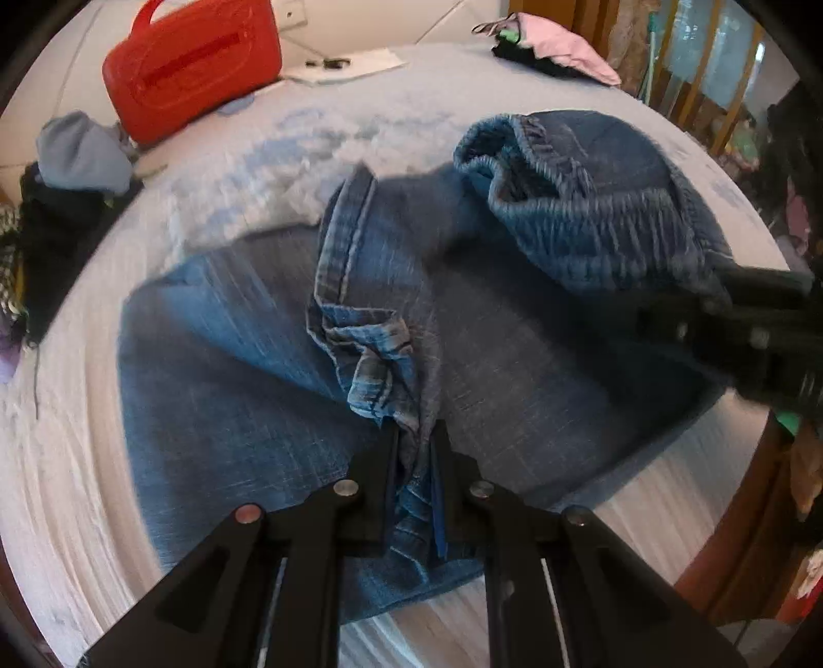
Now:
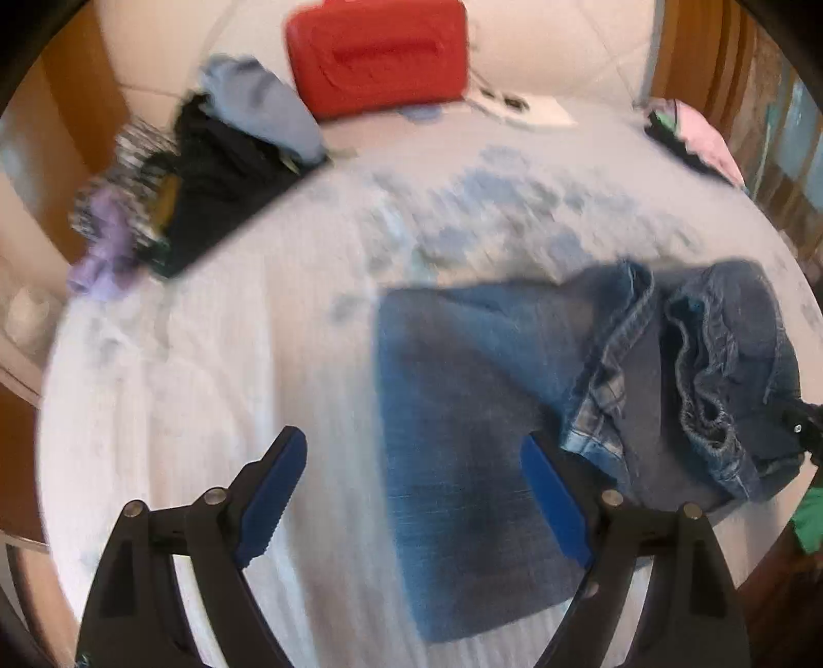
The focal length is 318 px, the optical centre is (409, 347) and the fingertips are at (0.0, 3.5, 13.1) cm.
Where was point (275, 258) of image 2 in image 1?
[92, 295]
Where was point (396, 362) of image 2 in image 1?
[120, 365]
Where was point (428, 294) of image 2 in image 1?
[152, 286]
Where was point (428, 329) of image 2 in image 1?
[147, 322]
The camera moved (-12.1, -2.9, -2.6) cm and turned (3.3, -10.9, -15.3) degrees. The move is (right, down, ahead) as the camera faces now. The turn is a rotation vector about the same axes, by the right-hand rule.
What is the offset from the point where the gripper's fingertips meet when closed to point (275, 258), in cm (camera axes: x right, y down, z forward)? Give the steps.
Same point in image 1: (92, 295)
Lens distortion: too large to triangulate
Depth ~ 27.1 cm
Right of the camera ~ -12.6 cm
Down from the camera ~ -8.4 cm
From the fingertips = (right, down, depth) - fingertips = (-12.6, -8.4, 27.1) - (0.0, 3.5, 13.1) = (-12.6, -11.9, 14.0) cm
If I closed now, would that point be between the fingertips? no
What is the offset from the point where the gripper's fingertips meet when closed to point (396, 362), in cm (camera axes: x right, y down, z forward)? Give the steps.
Same point in image 1: (120, 365)
Lens distortion: too large to triangulate
Depth ~ 16.7 cm
Right of the camera = (x - centre x) * depth / focal length = (396 - 409) * 16.7 / 318 = -0.7 cm
Down from the camera = (y - centre y) * depth / focal length = (362 - 347) * 16.7 / 318 = 0.8 cm
From the fingertips = (right, down, depth) - fingertips = (-0.7, 0.8, 16.7) - (0.0, 3.5, 13.1) = (-0.7, -2.7, 3.6) cm
If I closed now, would that point be between the fingertips? no
